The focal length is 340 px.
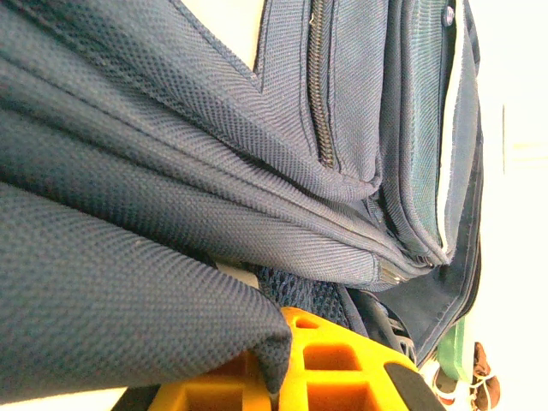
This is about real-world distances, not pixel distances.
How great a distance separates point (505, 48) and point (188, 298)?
70.3 cm

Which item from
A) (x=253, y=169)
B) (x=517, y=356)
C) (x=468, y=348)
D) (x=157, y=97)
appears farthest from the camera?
(x=517, y=356)

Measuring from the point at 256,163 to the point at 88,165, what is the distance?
1.67 inches

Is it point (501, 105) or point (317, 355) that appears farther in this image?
point (501, 105)

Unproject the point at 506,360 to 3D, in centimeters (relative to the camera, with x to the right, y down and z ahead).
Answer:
(48.0, 31.9, 67.1)

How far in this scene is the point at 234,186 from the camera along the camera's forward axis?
8.3 centimetres

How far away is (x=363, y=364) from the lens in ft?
0.208

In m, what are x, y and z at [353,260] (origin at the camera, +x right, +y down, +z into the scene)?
(0.031, 0.021, 0.124)

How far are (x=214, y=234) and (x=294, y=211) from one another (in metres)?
0.027

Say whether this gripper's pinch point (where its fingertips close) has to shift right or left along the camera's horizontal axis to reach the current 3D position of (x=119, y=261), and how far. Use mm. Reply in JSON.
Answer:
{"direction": "left", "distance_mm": 24}

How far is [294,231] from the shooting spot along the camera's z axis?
0.100 m

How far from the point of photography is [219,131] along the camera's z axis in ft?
0.268

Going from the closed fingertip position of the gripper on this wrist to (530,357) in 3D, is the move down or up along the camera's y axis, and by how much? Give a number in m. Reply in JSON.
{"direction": "down", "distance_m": 0.269}

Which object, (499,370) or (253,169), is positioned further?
(499,370)

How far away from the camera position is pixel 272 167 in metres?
0.097

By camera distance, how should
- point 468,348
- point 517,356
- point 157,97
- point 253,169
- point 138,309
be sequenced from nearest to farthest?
point 138,309 < point 157,97 < point 253,169 < point 468,348 < point 517,356

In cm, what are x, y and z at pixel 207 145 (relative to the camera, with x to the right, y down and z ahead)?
(-1.5, -1.4, 7.9)

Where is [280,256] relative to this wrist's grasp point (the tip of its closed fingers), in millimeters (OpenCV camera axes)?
(2, -19, 3)

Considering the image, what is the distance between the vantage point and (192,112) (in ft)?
0.249

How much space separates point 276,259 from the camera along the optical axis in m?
0.097

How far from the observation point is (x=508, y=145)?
522 millimetres

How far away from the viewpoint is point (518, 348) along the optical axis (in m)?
0.665

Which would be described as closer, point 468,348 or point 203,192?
point 203,192

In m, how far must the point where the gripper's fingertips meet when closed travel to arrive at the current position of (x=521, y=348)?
0.802

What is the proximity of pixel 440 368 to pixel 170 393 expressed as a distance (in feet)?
1.491

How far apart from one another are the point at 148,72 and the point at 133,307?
4.5 cm

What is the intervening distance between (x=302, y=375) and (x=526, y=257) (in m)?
0.849
